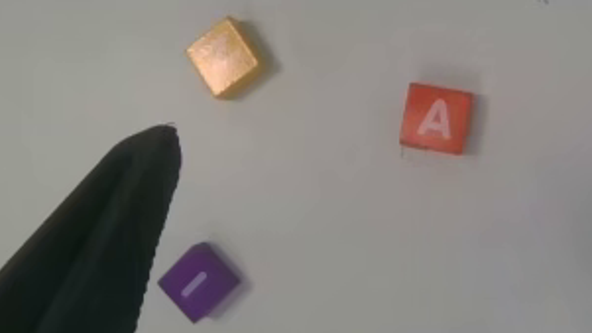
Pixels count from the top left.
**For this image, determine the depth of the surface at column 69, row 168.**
About 0.368 m from the camera.

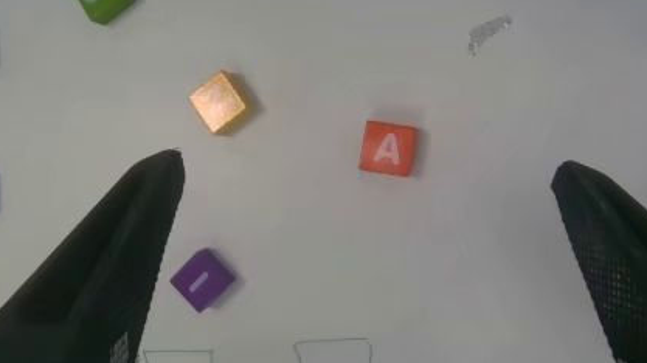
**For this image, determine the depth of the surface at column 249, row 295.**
About 0.336 m from the camera.

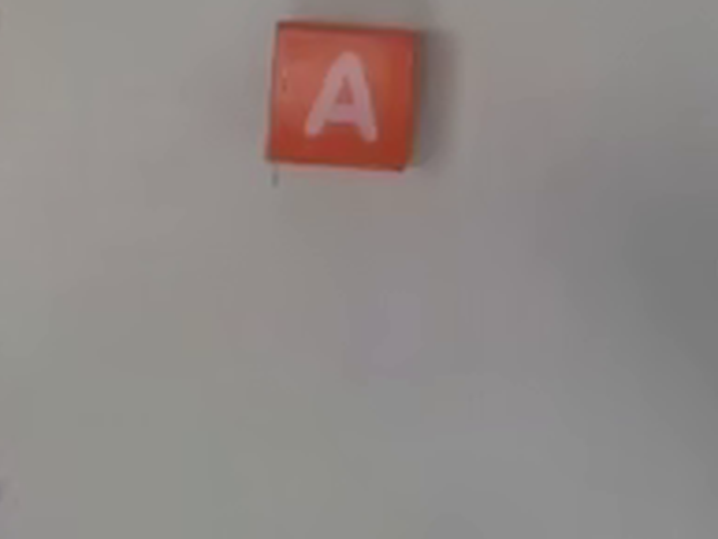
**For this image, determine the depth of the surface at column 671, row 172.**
About 0.270 m from the camera.

